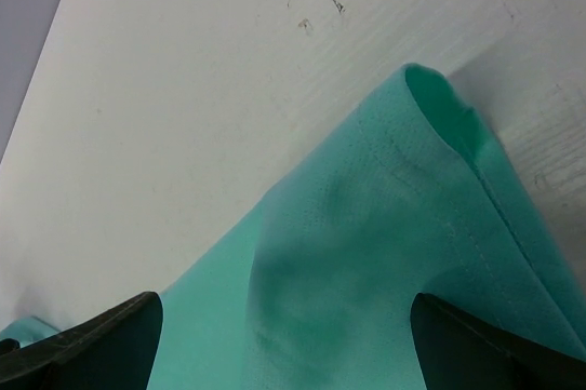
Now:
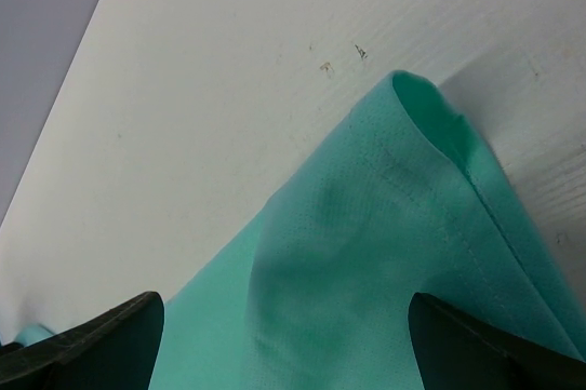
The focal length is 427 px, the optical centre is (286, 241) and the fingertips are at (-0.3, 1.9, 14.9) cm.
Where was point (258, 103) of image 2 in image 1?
[238, 66]
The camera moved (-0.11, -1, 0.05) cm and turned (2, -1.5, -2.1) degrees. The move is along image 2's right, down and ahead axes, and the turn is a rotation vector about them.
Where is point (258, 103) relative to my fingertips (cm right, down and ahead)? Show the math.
In image 1: (238, 66)
Lens distortion: small, but the shift is too small to rely on once the turn is undone
Estimated depth ≈ 19.3 cm
Right of the camera = (x − centre x) × depth / focal length = (258 − 286) × 19.3 / 427 = -1.3 cm
Down from the camera = (y − centre y) × depth / focal length = (103 − 241) × 19.3 / 427 = -6.2 cm
From the fingertips = (right, down, depth) − fingertips = (-1.3, -6.2, 19.3) − (-0.3, 1.9, 14.9) = (-1.0, -8.1, 4.4) cm
Between the fingers? no
